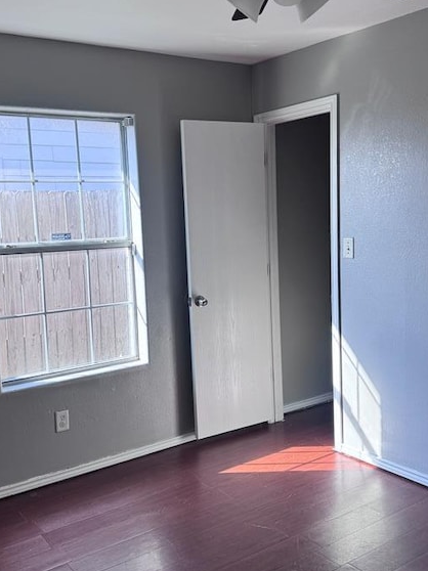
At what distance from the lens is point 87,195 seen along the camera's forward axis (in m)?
3.45

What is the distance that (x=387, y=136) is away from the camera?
3185 millimetres

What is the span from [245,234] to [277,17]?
139cm

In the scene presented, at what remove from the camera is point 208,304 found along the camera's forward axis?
3805 mm

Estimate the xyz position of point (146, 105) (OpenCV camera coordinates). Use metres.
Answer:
(-0.41, -1.08, 3.58)

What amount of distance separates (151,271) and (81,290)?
0.46 meters

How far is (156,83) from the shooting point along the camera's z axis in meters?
3.62

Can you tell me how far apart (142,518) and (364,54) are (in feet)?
8.84

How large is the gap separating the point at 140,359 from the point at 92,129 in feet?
4.64

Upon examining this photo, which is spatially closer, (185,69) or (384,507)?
(384,507)

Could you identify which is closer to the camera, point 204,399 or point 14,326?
point 14,326

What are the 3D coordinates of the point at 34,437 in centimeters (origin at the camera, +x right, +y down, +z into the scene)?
(-99, 84, 327)

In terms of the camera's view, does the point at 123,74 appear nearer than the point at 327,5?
No

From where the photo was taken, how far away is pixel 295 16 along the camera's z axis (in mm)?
2975

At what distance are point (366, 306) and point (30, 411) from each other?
1966 millimetres

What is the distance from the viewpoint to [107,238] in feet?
11.7

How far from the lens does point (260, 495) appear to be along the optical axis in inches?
122

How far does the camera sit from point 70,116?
3344mm

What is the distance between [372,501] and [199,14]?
8.39 feet

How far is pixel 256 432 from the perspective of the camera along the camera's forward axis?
405 centimetres

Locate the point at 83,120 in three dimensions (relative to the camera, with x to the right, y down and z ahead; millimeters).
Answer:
(-752, -952, 3410)
